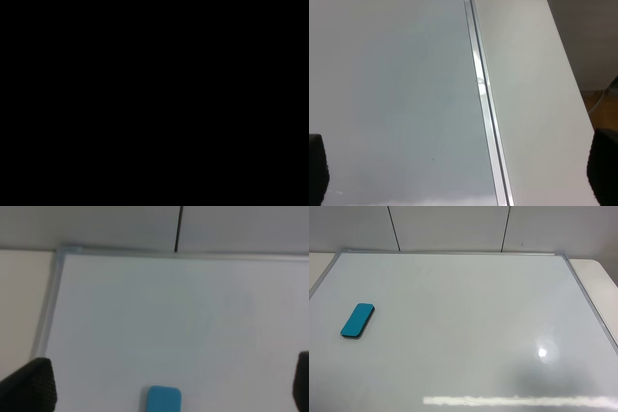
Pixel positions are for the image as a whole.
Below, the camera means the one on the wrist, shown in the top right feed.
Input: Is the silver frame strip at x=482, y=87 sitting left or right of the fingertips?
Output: Right.
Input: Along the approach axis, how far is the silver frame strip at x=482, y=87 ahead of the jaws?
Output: Around 336 mm.
